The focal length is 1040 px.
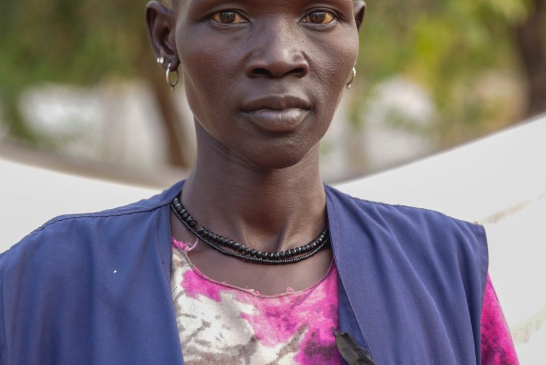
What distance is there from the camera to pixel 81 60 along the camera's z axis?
31.5 feet

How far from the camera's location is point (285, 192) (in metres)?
1.59

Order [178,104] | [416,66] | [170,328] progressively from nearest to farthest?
[170,328] < [416,66] < [178,104]

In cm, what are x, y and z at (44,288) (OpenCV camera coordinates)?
(-32, 15, 148)

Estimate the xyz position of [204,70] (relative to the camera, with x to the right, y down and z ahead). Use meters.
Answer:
(-0.10, -0.16, 1.48)

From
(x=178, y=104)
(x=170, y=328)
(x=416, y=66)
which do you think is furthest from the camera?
(x=178, y=104)

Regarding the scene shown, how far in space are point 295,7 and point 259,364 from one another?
1.67 ft

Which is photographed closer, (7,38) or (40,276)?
(40,276)

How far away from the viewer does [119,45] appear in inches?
381

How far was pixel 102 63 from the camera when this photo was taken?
9677 millimetres

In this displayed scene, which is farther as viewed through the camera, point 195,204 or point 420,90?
point 420,90

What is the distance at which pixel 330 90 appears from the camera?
152cm

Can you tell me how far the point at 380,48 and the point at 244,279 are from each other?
4454 millimetres

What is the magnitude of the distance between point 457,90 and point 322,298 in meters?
6.73

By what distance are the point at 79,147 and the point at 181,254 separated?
10.2m

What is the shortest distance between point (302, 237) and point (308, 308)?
0.13m

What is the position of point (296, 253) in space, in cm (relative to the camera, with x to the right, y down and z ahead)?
(4, 11, 158)

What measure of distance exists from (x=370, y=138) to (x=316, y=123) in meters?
12.9

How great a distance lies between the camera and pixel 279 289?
1.55 m

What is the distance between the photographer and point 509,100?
429 inches

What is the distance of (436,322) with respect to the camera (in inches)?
61.5

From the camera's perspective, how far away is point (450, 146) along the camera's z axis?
8.68 feet

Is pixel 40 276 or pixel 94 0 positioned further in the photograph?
pixel 94 0
